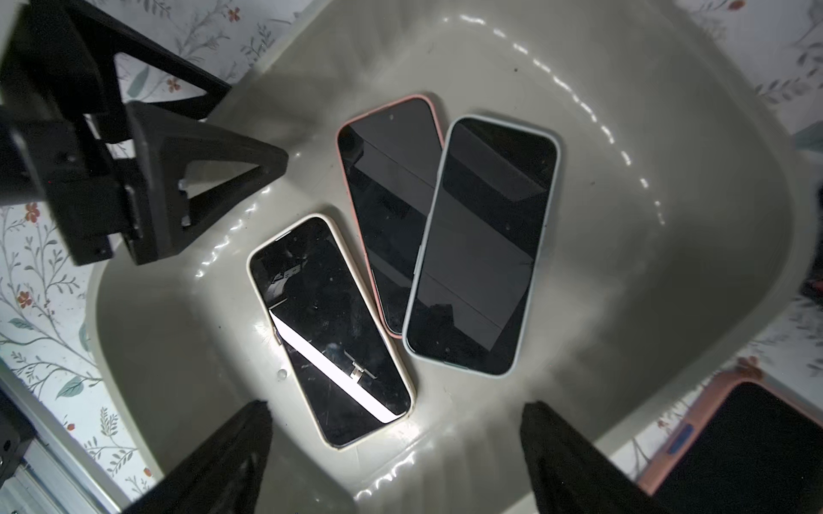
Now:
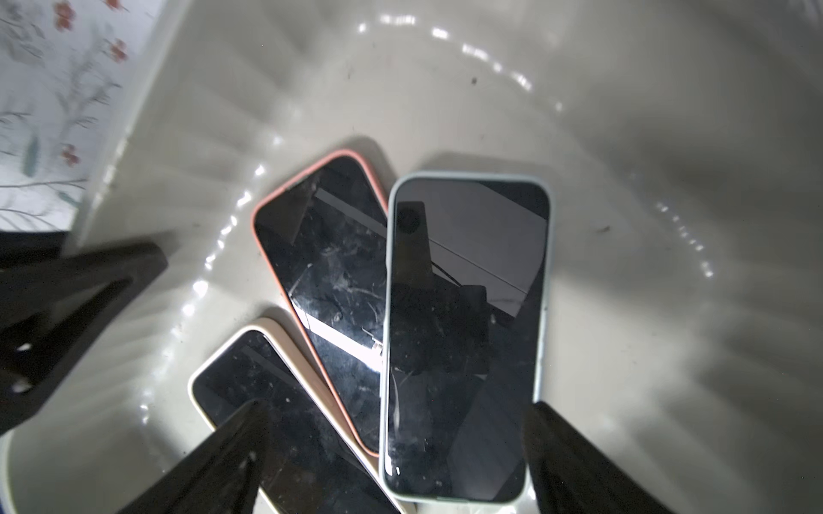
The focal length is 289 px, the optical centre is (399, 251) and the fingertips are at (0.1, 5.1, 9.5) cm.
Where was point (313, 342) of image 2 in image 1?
[363, 235]
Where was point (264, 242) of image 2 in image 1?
[343, 152]
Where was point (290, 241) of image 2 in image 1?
[361, 154]
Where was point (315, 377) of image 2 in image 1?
[357, 264]
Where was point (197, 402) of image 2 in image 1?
[251, 274]
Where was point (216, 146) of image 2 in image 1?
[333, 71]
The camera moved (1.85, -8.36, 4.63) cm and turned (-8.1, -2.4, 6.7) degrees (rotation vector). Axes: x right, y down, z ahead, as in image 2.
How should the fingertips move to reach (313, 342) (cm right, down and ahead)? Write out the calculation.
In image 1: (363, 235)
Lens distortion: small
Corrected for the turn = (363, 235) rotated by (8.1, 2.4, -6.7) degrees = (371, 197)
Parallax in y = 197 - 342 = -145 px
Pixels from centre = 197 - 251 = -54 px
Depth = (focal length × move down - pixels from centre × move ahead) / parallax = (289 × (-8.36) - (-54) × 4.63) / (-145) = (-2416.04 - (-250.02)) / (-145) = -2166.02 / (-145) = 14.9 cm
Right of the camera ≈ -4.4 cm
Down from the camera ≈ 4.4 cm
From the fingertips = (right, down, depth) - fingertips = (-4.4, 4.4, 14.9) - (0.1, 5.1, 9.5) = (-4.5, -0.7, 5.4) cm
Between the fingers? no
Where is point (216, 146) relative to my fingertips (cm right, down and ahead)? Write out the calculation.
In image 1: (333, 71)
Lens distortion: small, but non-square pixels can throw off triangulation
Estimated depth ≈ 13.8 cm
Right of the camera ≈ -8.7 cm
Down from the camera ≈ -4.7 cm
From the fingertips = (right, down, depth) - fingertips = (-8.7, -4.7, 13.8) - (0.1, 5.1, 9.5) = (-8.8, -9.8, 4.3) cm
Between the fingers? no
